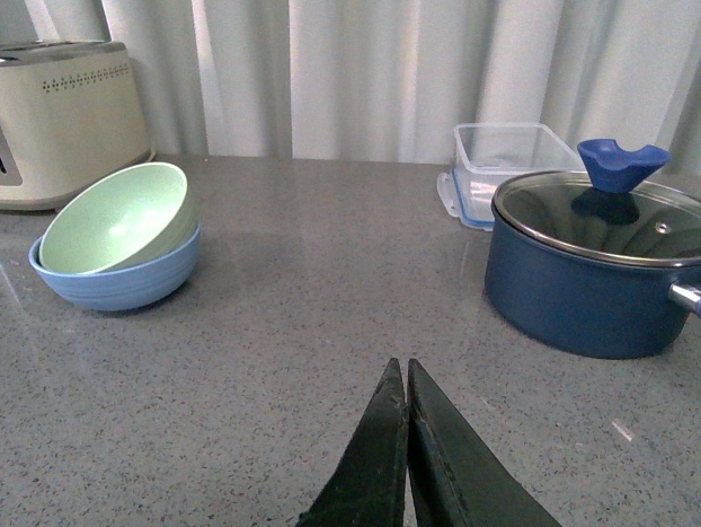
Guess how far point column 304, row 388 is from the lens. I need it in cm. Answer in JSON. Answer: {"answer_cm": 30.6}
Which one is deeper in the image, point column 420, row 210 or point column 203, row 42? Answer in JSON. Answer: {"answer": "point column 203, row 42"}
Report the depth value at point column 673, row 468. I need it in cm. Answer in JSON. Answer: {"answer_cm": 25.0}
please estimate depth for point column 61, row 219
I need it in cm. Answer in JSON. Answer: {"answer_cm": 39.6}
Of the two, point column 85, row 195 and point column 172, row 475, which one is farther back? Answer in JSON. Answer: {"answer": "point column 85, row 195"}
What is the Euclidean distance between point column 172, row 475 and point column 61, row 219? I need it in cm. Answer in JSON. Answer: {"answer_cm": 26.6}
